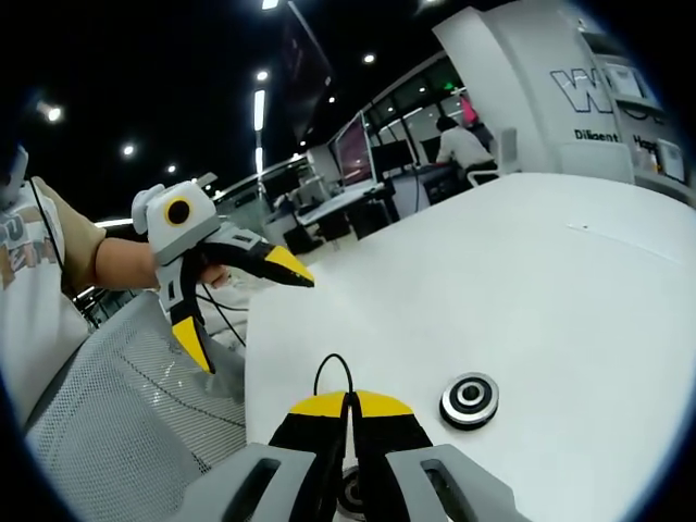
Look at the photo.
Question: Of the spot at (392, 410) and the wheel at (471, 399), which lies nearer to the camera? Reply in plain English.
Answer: The spot at (392, 410), I think.

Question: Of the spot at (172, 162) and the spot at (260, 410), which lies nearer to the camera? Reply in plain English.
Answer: The spot at (260, 410), I think.

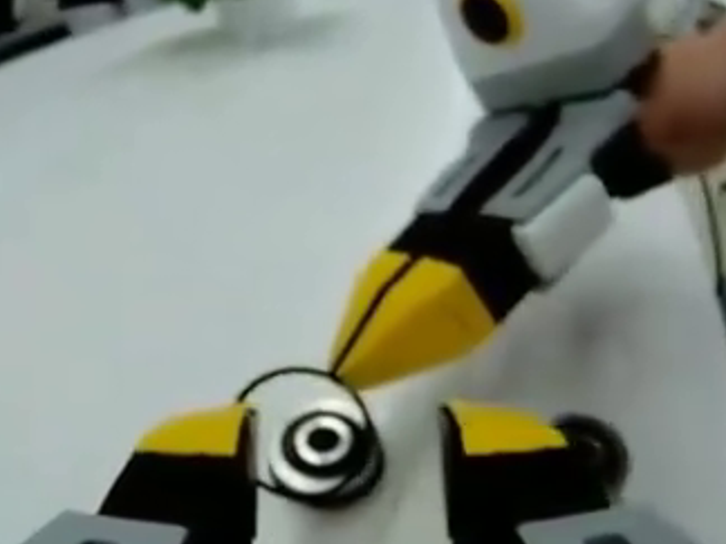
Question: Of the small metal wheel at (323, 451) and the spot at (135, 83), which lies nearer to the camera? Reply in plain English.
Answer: The small metal wheel at (323, 451), I think.

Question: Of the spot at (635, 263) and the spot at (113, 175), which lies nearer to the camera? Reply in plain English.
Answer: The spot at (635, 263), I think.

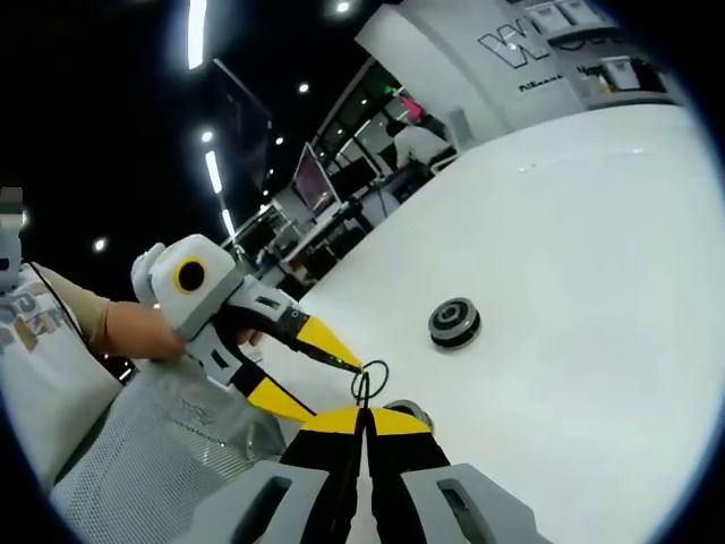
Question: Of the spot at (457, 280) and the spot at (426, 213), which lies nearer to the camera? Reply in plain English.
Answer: The spot at (457, 280), I think.

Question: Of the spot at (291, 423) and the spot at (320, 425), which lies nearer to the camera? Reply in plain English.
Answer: The spot at (320, 425), I think.

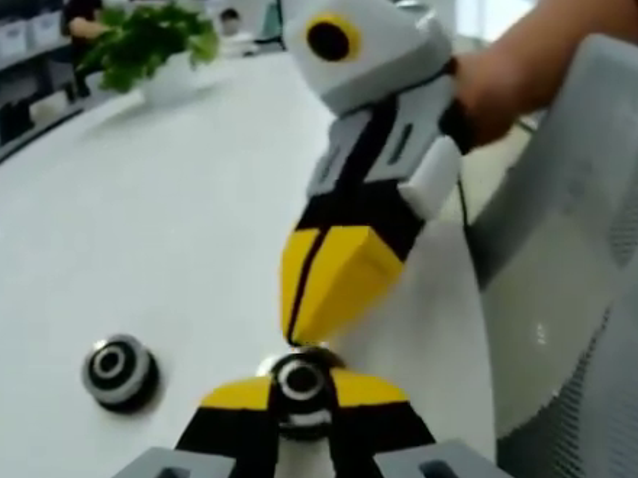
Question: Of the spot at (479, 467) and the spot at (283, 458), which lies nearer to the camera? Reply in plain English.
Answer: The spot at (479, 467), I think.

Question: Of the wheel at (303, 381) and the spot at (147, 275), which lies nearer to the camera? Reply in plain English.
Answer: The wheel at (303, 381), I think.

